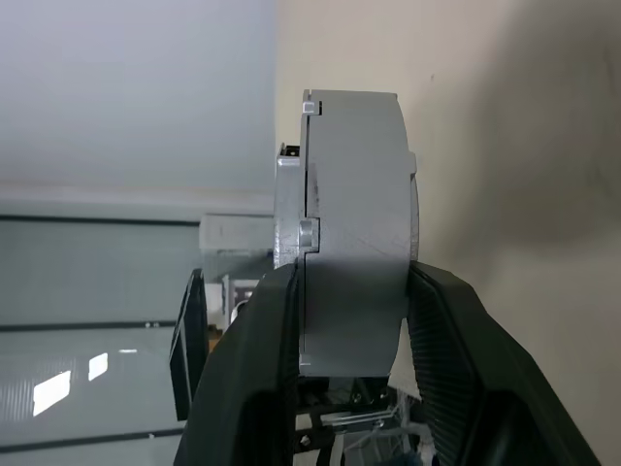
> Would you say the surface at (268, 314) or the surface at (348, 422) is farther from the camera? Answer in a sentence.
In this photo, of the surface at (268, 314) and the surface at (348, 422), the more distant one is the surface at (348, 422).
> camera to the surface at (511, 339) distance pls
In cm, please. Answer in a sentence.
In camera coordinates, the surface at (511, 339) has a depth of 6.8 cm.
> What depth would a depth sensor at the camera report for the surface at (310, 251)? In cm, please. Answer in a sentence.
The camera sees the surface at (310, 251) at a depth of 8.8 cm.
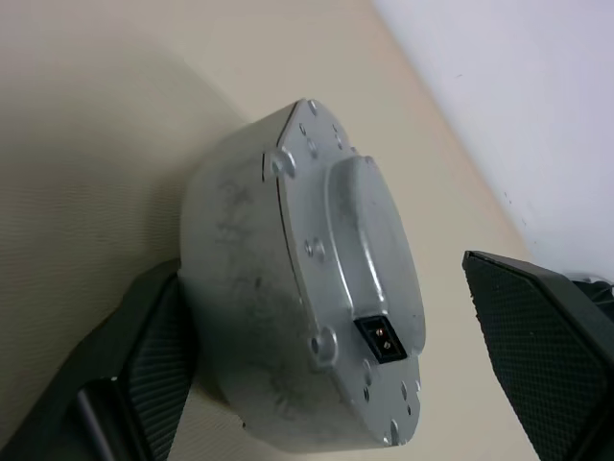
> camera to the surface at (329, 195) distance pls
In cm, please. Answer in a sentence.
In camera coordinates, the surface at (329, 195) has a depth of 8.5 cm.
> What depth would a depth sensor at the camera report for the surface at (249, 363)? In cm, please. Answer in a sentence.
The camera sees the surface at (249, 363) at a depth of 7.4 cm.
